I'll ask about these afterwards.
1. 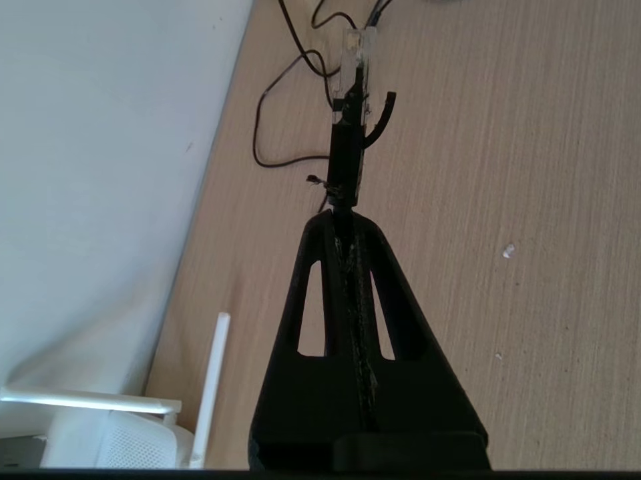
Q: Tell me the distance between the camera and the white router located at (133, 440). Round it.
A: 44 centimeters
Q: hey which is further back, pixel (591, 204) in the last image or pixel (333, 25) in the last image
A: pixel (333, 25) in the last image
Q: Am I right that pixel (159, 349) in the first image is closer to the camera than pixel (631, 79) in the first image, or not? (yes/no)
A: no
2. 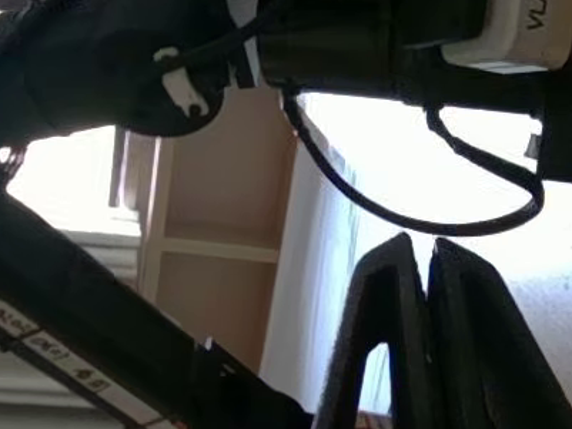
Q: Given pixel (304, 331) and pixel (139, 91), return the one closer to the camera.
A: pixel (139, 91)
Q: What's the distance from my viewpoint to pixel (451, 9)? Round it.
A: 33 centimeters
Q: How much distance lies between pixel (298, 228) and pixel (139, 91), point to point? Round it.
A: 208 centimeters
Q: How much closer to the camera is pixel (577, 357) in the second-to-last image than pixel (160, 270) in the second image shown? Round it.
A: 240 centimeters
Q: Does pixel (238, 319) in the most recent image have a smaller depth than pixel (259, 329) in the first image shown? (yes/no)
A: no
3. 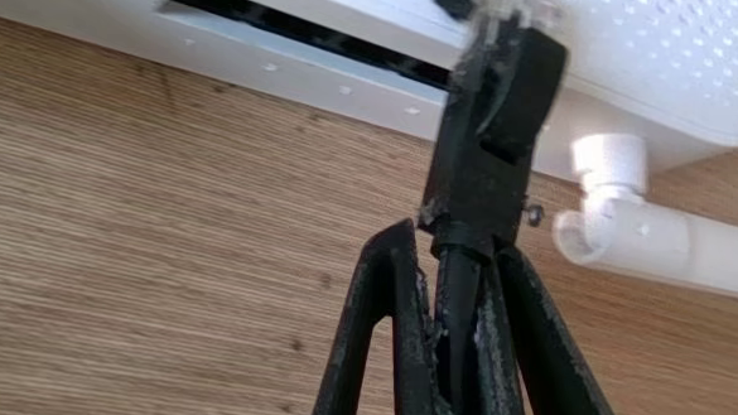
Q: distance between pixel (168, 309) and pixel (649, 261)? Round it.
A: 9 centimeters
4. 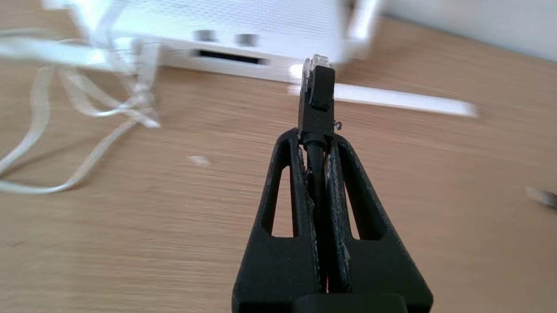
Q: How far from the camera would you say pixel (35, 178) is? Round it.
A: 21 centimeters
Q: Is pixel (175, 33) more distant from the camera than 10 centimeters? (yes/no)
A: yes
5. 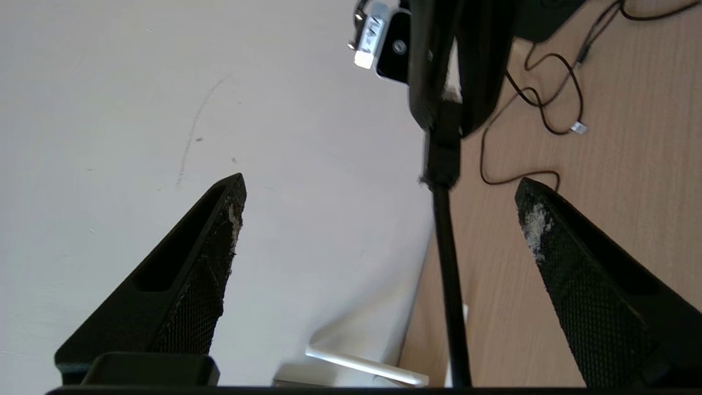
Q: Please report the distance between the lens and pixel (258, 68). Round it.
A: 48 centimeters
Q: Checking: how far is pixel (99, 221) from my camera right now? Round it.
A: 39 centimeters
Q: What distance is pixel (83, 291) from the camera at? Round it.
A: 38 centimeters
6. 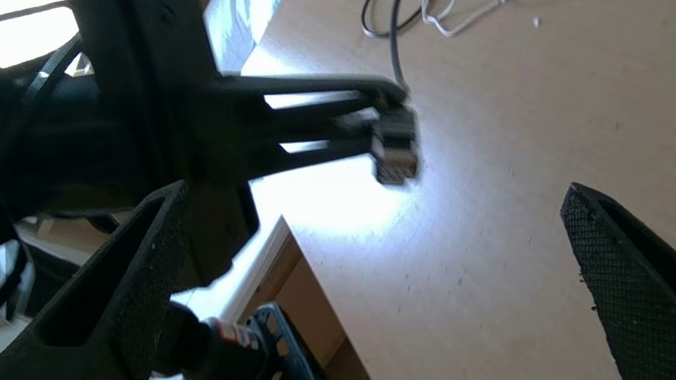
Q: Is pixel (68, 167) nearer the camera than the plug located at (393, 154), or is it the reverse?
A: the plug located at (393, 154)
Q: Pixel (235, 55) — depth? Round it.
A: 175 centimeters
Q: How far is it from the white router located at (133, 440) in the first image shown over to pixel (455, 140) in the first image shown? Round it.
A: 43 centimeters
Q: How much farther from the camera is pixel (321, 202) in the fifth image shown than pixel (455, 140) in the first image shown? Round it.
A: 12 centimeters
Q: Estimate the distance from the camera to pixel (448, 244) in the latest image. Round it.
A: 45 centimeters
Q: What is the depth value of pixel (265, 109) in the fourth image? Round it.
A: 26 centimeters
